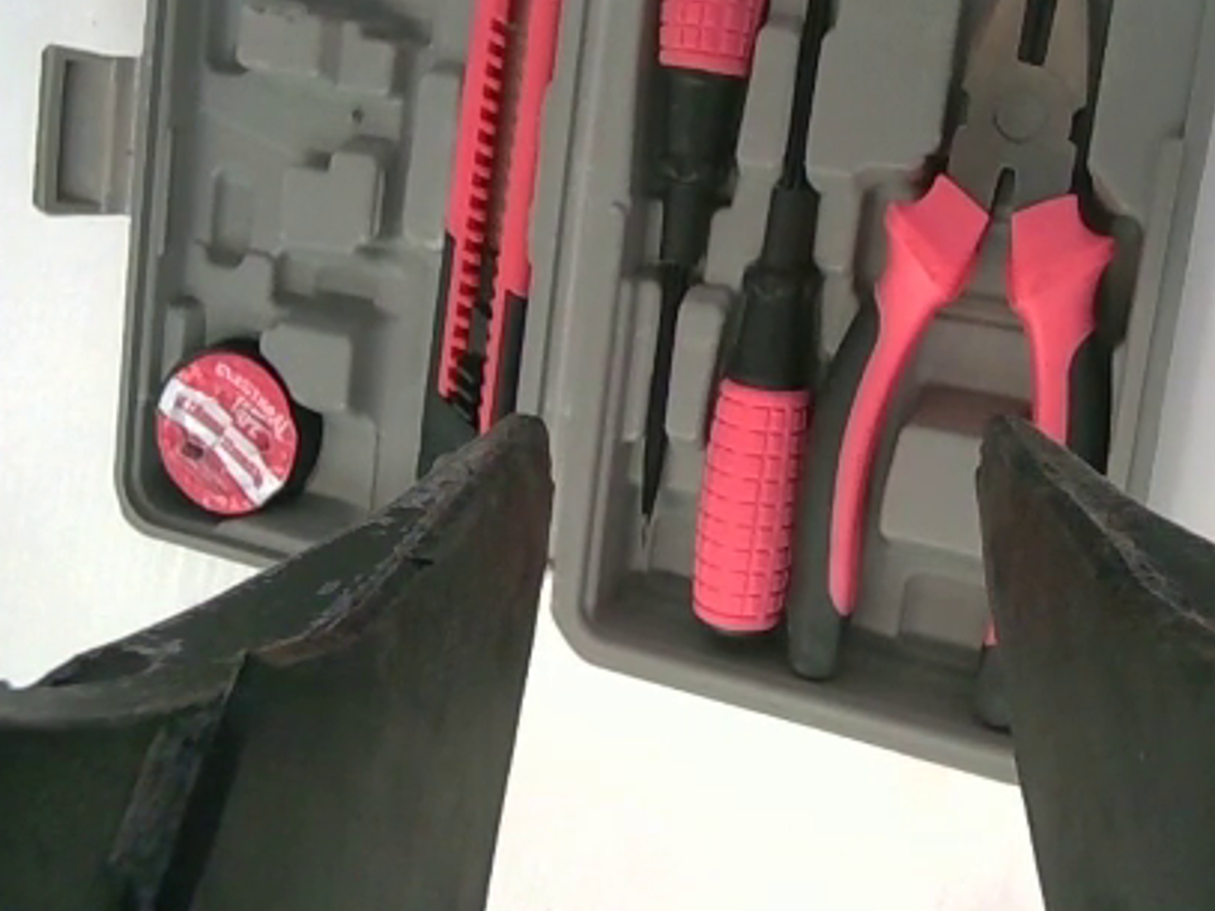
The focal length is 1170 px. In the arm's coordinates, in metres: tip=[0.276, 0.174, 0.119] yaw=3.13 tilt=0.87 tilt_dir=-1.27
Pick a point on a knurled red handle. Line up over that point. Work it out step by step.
Knurled red handle: at (744, 530)
Spot straight below the gripper: (913, 358)
Offset right in the picture ≈ -0.036 m
Offset up in the picture ≈ -0.038 m
Picture right, in the arm's axes = (cos(yaw), sin(yaw)) = (cos(3.13), sin(3.13)) = (-1.000, 0.012)
Picture up, in the arm's axes = (-sin(yaw), cos(yaw)) = (-0.012, -1.000)
Move = offset right * picture right + offset up * picture up = -0.036 * (-1.000, 0.012) + (-0.038) * (-0.012, -1.000) = (0.036, 0.038) m
Goal = tip + move = (0.276, 0.174) + (0.036, 0.038) = (0.312, 0.212) m
Length of the move = sqrt(0.036^2 + 0.038^2) = 0.052 m
Lined up before the move (within 0.02 m)? 0.052 >= 0.02, so no
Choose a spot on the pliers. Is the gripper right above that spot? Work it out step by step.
Pliers: at (1016, 144)
Spot straight below the gripper: (913, 358)
Offset right in the picture ≈ 0.020 m
Offset up in the picture ≈ 0.041 m
Picture right, in the arm's axes = (cos(yaw), sin(yaw)) = (cos(3.13), sin(3.13)) = (-1.000, 0.012)
Picture up, in the arm's axes = (-sin(yaw), cos(yaw)) = (-0.012, -1.000)
Move = offset right * picture right + offset up * picture up = 0.020 * (-1.000, 0.012) + 0.041 * (-0.012, -1.000) = (-0.020, -0.041) m
Goal = tip + move = (0.276, 0.174) + (-0.020, -0.041) = (0.256, 0.133) m
Length of the move = sqrt((-0.020)^2 + (-0.041)^2) = 0.046 m
Lined up (within 0.02 m)? 0.046 >= 0.02, so no
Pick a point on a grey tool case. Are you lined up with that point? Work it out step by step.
Grey tool case: at (273, 144)
Spot straight below the gripper: (913, 358)
Offset right in the picture ≈ -0.169 m
Offset up in the picture ≈ 0.045 m
Picture right, in the arm's axes = (cos(yaw), sin(yaw)) = (cos(3.13), sin(3.13)) = (-1.000, 0.012)
Picture up, in the arm's axes = (-sin(yaw), cos(yaw)) = (-0.012, -1.000)
Move = offset right * picture right + offset up * picture up = -0.169 * (-1.000, 0.012) + 0.045 * (-0.012, -1.000) = (0.168, -0.047) m
Goal = tip + move = (0.276, 0.174) + (0.168, -0.047) = (0.444, 0.127) m
Length of the move = sqrt(0.168^2 + (-0.047)^2) = 0.174 m
Lined up (within 0.02 m)? 0.174 >= 0.02, so no
